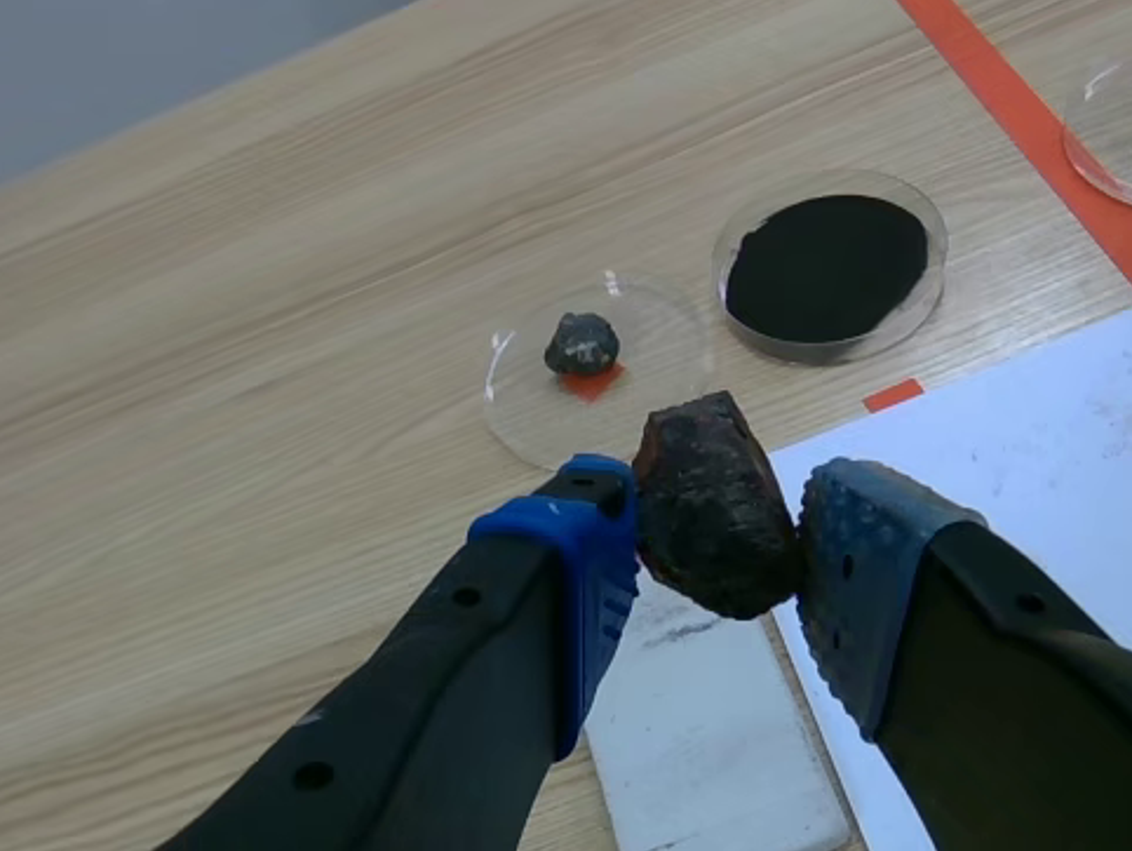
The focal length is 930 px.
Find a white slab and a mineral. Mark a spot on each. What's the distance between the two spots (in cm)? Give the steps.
White slab: pixel (710, 772), depth ≈ 26.5 cm
Mineral: pixel (715, 508), depth ≈ 14.0 cm
Difference in the image plane ≈ 7.5 cm
Depth difference = 26.5 - 14.0 = 12.5 cm
Straight-line distance = √(difference in the image plane² + depth difference²) = √(7.5² + 12.5²) = 14.6 cm
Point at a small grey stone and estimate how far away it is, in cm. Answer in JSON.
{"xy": [581, 342], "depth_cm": 35.0}
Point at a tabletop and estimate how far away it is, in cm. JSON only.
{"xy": [167, 403], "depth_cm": 42.3}
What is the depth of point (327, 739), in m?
0.082
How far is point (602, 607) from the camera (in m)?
0.133
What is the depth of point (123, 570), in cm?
37.9
